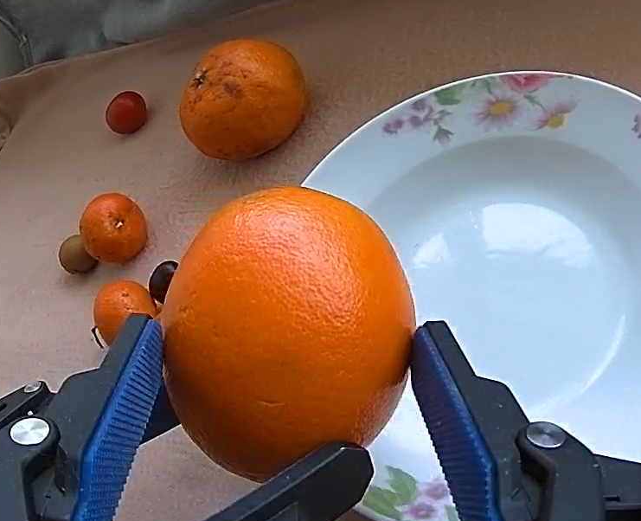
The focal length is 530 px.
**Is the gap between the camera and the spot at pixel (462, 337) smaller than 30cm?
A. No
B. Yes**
B.

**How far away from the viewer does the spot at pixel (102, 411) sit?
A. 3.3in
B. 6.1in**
A.

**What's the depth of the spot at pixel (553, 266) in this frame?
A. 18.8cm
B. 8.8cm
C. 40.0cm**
A.

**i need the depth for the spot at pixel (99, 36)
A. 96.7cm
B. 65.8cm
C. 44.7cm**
C.

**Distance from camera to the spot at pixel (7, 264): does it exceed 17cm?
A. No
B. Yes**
B.

